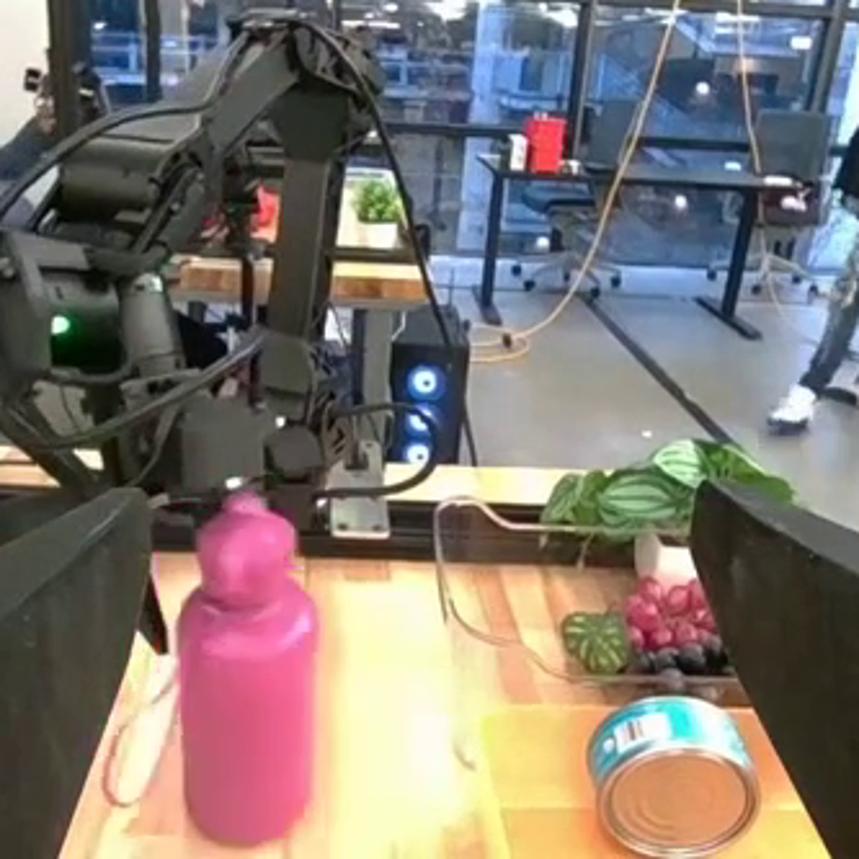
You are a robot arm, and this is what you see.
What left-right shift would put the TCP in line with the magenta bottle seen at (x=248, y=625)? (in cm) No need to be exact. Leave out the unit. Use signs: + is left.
7
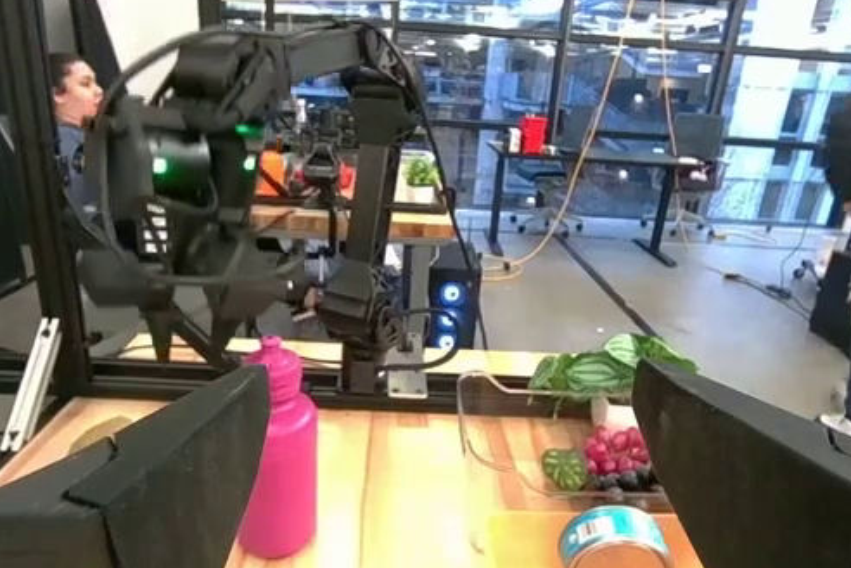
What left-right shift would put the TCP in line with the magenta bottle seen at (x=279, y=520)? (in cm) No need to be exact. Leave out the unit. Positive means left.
12
